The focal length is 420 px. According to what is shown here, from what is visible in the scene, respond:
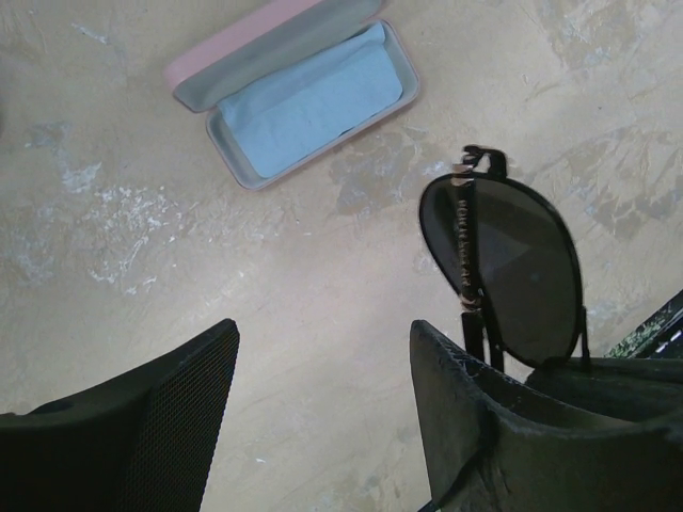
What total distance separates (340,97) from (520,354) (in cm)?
25.9

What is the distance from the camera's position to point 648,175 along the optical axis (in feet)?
1.21

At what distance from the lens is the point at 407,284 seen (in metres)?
0.36

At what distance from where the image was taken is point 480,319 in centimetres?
12.9

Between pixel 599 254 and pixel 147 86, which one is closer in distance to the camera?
pixel 147 86

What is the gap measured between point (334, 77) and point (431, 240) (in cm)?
23.8

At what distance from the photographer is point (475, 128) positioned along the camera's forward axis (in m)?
0.35

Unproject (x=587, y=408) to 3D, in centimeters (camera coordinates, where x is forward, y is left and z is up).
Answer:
(11.0, -6.4, -4.0)

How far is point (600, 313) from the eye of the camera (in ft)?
1.26

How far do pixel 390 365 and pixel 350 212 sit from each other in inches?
5.49

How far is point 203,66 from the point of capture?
0.24 metres

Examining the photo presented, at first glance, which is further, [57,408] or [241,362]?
[241,362]

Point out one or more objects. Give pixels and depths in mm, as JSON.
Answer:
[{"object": "table", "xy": [160, 245], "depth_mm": 333}, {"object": "sunglasses", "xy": [523, 267], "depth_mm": 113}]

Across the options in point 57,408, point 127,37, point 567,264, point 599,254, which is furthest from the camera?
point 599,254

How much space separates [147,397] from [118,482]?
15 millimetres

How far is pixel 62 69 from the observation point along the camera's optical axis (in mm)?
308

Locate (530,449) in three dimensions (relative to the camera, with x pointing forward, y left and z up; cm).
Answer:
(5.5, -2.5, -2.6)

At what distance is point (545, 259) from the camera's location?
10.7cm
